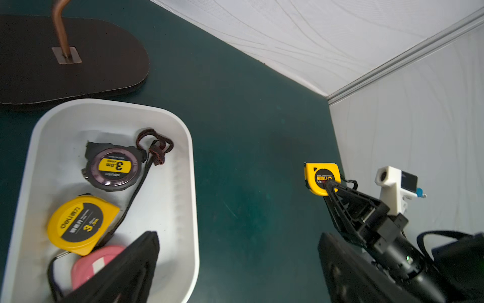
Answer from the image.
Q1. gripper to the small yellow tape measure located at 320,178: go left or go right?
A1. I'm going with right.

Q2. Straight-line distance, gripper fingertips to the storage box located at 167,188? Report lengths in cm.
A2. About 21.8 centimeters straight-line.

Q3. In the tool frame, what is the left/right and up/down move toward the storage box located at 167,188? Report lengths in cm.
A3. In the gripper frame, pointing the fingers straight at the storage box located at 167,188 calls for a shift of 11.8 centimeters to the left and 9.4 centimeters down.

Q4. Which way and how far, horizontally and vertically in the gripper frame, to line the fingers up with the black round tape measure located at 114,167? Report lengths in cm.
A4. The in-plane displacement from the gripper axis to the black round tape measure located at 114,167 amounts to 16.2 centimeters to the left and 3.3 centimeters down.

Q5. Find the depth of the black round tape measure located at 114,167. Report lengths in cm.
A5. It's about 21.9 centimeters away.

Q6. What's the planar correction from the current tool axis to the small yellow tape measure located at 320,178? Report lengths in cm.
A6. Move 14.2 centimeters to the right and 9.1 centimeters down.

